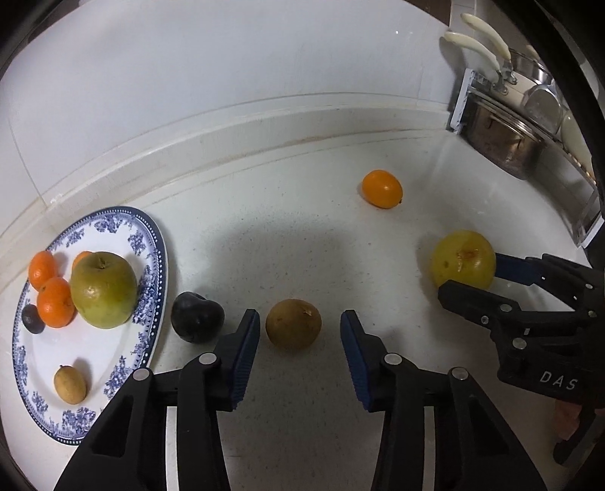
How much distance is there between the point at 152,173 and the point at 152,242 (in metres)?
0.11

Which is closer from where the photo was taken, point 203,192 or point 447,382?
point 447,382

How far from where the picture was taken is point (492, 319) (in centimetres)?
8.4

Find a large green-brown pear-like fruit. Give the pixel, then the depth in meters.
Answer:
[103, 289], 0.095 meters

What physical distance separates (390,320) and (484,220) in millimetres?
187

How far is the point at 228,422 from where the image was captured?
0.09m

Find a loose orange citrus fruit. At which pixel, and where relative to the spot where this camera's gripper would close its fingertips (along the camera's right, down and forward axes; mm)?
(382, 188), offset (70, -92, 51)

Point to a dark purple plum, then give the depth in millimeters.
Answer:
(197, 316), 108 millimeters

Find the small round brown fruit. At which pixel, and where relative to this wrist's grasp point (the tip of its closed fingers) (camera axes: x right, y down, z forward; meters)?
(293,323), offset (-0.003, -0.002, -0.022)

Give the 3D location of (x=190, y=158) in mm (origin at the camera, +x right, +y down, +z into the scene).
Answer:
(-119, -106, 216)

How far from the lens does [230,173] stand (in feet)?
0.75

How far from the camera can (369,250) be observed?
16.7 cm

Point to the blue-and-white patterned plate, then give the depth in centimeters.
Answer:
(149, 264), 13.9 centimeters

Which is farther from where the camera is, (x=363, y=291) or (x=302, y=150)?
(x=302, y=150)

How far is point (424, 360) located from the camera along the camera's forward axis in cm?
11.6

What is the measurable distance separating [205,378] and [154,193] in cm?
22.1

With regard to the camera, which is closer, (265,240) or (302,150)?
(265,240)

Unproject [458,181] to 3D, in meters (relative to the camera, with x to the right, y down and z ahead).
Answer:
(0.215, -0.101, 0.248)

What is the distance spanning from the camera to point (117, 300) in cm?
10.1

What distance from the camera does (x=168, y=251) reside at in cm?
16.2

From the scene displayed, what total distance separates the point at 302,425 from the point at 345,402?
0.03m

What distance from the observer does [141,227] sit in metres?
0.16

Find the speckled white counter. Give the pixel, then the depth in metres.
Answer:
[287, 241], 0.170 metres
